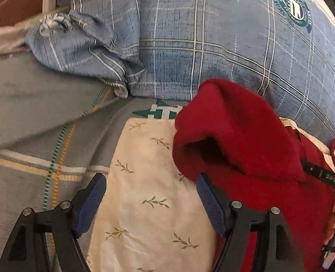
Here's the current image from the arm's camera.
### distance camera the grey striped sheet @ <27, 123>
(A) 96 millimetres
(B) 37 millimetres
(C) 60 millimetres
(A)

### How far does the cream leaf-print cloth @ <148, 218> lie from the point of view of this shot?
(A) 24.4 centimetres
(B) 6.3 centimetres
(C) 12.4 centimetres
(C)

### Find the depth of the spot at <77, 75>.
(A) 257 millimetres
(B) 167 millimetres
(B)

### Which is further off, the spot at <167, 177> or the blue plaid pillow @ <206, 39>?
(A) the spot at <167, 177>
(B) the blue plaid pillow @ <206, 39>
(B)

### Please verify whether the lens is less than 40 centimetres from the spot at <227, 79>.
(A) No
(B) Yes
(B)

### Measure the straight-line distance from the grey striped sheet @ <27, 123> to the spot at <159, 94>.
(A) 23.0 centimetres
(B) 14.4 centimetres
(A)

